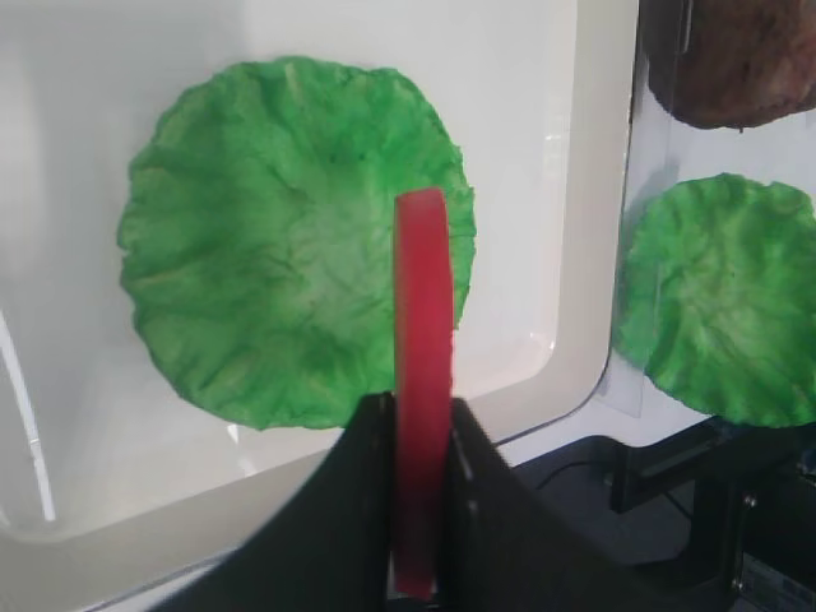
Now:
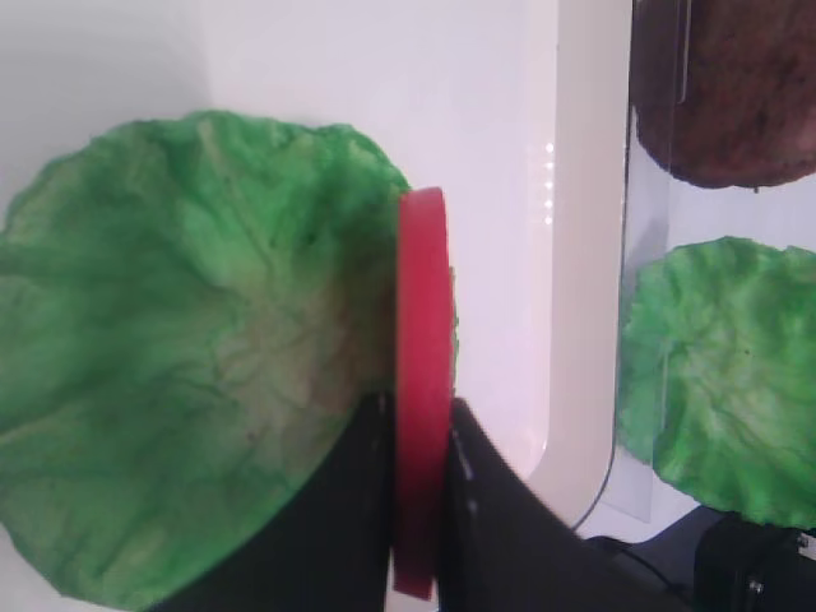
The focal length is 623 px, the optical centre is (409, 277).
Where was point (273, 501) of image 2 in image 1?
[328, 353]
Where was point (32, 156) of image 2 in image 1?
[163, 86]
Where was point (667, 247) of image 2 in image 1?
[673, 183]
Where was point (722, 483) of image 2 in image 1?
[707, 390]
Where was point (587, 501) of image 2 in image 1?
[579, 398]
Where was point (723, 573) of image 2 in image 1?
[719, 485]
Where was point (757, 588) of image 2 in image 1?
[752, 502]
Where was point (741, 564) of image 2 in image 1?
[736, 478]
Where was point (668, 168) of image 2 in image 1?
[670, 111]
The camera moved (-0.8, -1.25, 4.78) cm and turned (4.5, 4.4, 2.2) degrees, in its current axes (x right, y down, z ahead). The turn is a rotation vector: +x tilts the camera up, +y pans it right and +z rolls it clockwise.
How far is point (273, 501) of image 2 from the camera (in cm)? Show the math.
Match in image 1: (328, 353)
Lens distortion: small
With the camera's turn undone = (328, 353) rotated by (-4.5, -4.4, -2.2) degrees = (281, 409)
Shift in y = 409 − 501 = -92 px
Pixels from centre = 409 − 277 = 132 px
Depth = (focal length × move down − pixels from centre × move ahead) ÷ shift = (623 × (-1.25) − 132 × 4.78) ÷ (-92) = (-778.75 − 630.96) ÷ (-92) = -1409.71 ÷ (-92) = 15.3 cm
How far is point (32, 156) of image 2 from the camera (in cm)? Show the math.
Match in image 1: (163, 86)
Lens distortion: small
With the camera's turn undone = (163, 86) rotated by (-4.5, -4.4, -2.2) degrees = (105, 143)
Shift in x = 105 − 32 = 73 px
Pixels from centre = 105 − 409 = -304 px
Depth = (focal length × move right − pixels from centre × move ahead) ÷ shift = (623 × (-0.8) − (-304) × 4.78) ÷ 73 = (-498.4 − (-1453.12)) ÷ 73 = 954.72 ÷ 73 = 13.1 cm
